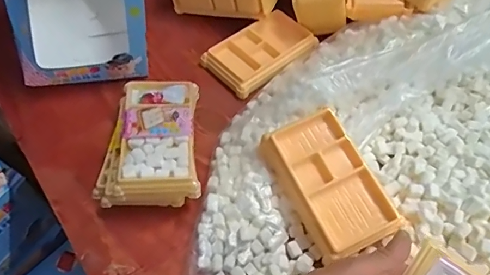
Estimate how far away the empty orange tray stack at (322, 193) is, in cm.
41.2
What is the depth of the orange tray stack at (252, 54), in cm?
55.9
